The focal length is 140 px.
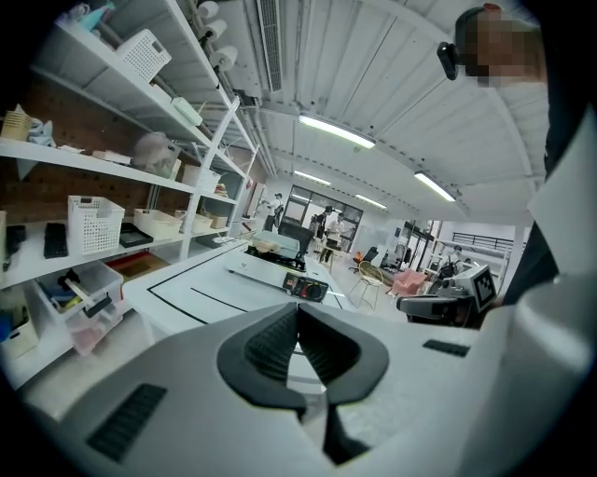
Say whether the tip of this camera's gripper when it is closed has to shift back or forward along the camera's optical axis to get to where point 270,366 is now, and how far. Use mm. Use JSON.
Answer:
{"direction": "back", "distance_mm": 44}

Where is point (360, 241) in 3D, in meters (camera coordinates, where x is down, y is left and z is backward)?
(0.170, -2.046, -4.402)

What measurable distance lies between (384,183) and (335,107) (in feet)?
8.978

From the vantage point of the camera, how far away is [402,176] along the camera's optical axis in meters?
2.798

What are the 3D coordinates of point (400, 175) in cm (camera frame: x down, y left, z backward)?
(-148.0, -247.5, -281.2)

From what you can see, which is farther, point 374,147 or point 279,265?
point 374,147

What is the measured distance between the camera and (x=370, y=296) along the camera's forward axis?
271.3cm

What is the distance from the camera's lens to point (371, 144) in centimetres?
177.9

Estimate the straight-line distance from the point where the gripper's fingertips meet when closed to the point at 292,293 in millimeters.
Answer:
339

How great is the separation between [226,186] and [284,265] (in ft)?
7.020

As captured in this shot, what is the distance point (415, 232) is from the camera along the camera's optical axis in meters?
3.899

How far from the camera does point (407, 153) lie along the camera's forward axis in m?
1.994

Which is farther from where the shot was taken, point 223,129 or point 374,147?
point 374,147

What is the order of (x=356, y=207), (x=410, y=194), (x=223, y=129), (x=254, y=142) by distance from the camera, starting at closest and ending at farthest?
(x=223, y=129) → (x=254, y=142) → (x=410, y=194) → (x=356, y=207)

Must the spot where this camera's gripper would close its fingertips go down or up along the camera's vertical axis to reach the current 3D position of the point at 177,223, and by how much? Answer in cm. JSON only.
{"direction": "up", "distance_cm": 15.4}

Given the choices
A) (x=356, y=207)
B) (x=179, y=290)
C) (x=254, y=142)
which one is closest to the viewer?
(x=179, y=290)

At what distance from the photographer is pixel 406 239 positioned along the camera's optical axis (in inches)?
158.19

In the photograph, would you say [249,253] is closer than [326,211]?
Yes

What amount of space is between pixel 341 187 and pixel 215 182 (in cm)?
393.1

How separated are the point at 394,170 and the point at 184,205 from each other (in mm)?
4144

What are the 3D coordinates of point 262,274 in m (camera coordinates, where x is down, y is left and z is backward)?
(0.117, 0.110, -0.421)

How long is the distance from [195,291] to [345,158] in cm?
389.0

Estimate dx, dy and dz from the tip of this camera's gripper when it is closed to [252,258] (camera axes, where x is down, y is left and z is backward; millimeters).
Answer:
(14, 149, -308)

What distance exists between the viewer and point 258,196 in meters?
4.512

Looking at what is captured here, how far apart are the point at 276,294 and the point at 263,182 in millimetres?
4934

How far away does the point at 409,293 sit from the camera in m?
2.832

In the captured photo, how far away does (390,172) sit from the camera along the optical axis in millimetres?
2911
